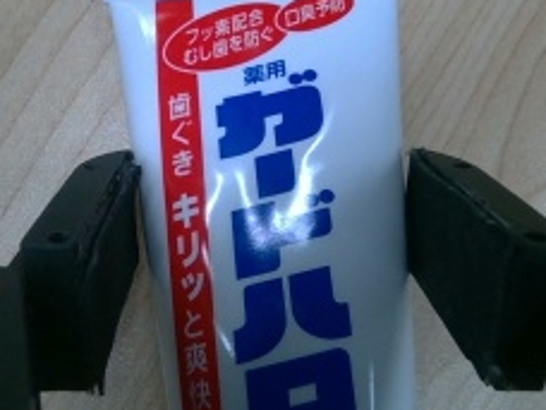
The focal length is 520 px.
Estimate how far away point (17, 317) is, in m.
0.060
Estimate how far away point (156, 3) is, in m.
0.105
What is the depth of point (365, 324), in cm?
8.8
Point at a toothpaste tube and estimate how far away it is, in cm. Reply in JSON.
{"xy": [259, 53], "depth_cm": 10.0}
